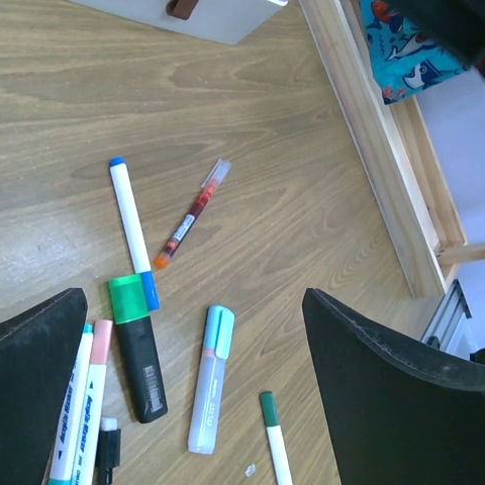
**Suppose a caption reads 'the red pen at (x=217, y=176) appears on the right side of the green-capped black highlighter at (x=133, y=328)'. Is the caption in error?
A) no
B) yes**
A

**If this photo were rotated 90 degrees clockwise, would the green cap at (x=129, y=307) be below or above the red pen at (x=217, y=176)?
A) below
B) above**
B

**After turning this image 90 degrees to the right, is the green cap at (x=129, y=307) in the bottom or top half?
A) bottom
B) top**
B

